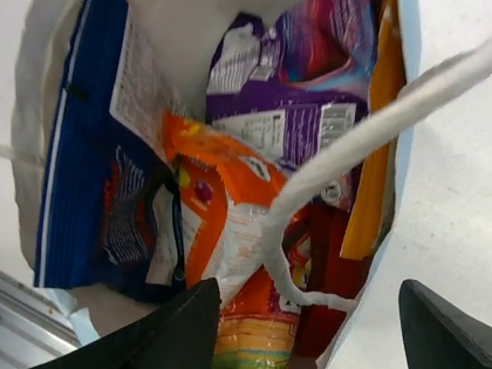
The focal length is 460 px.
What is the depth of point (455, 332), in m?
0.100
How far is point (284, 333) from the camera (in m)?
0.216
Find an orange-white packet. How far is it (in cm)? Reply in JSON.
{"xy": [229, 186], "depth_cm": 19.3}
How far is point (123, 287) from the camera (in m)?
0.224
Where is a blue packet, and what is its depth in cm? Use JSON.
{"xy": [109, 225], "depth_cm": 20.6}
